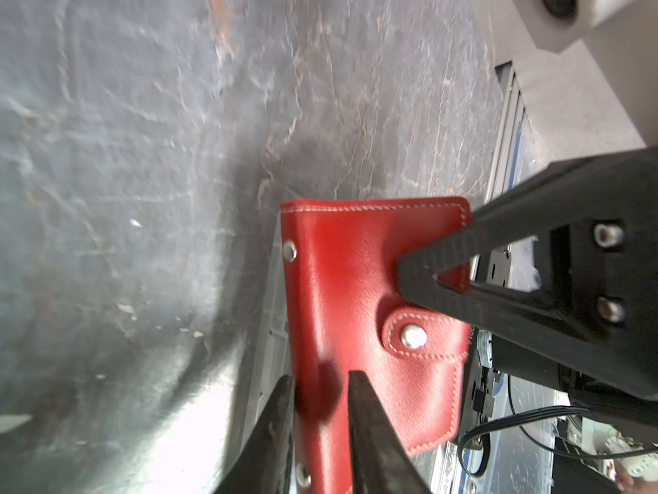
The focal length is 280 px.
What depth does the camera see the surface at [17, 38] at? Answer in inches.

approx. 2.5 in

Estimate the camera's range to the surface at [155, 289]. Answer in inches.

approx. 3.4 in

Am I right that the surface at [281, 340] is closer to the camera than the surface at [16, 216], or not?

no

the camera and the surface at [206, 189] more than 7 in apart?

no

Distance of the surface at [383, 358] relative to the surface at [206, 189]? Answer in inches.

approx. 3.3 in

The surface at [251, 213] is how far from the surface at [17, 38]? Answer in inches.

approx. 2.8 in

Depth reading at the surface at [383, 358]? Answer in inches.

approx. 3.8 in

Estimate how far from the lens the surface at [251, 213] is. Answer in inches.

approx. 4.2 in

